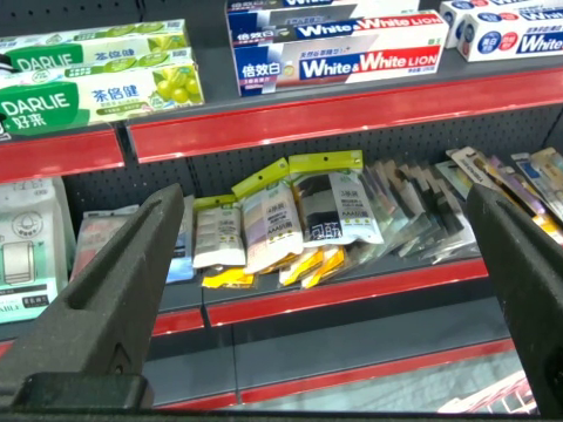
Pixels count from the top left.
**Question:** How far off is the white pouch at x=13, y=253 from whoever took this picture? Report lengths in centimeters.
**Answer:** 70.3

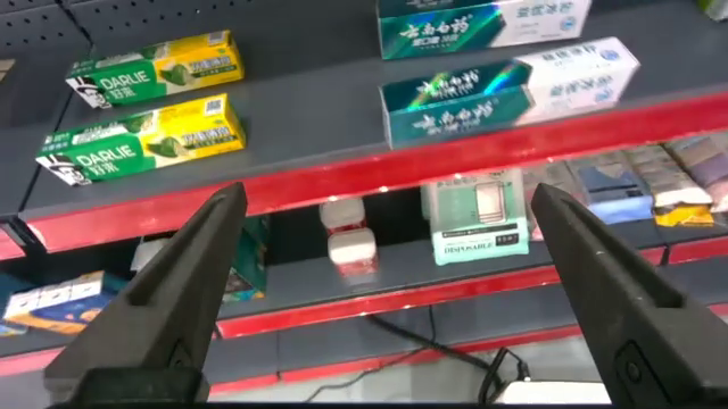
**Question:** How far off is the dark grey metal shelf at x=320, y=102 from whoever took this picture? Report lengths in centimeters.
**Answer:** 38.7

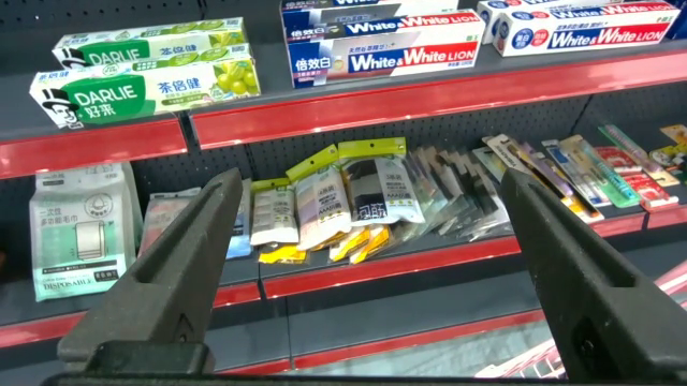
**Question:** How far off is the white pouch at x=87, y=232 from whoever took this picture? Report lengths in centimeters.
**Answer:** 69.0

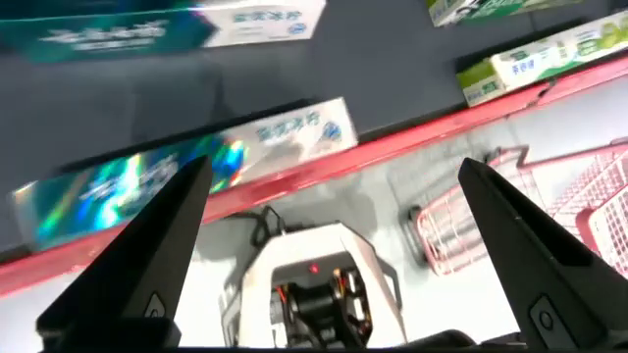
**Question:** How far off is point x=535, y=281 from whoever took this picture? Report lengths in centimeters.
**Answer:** 8.4

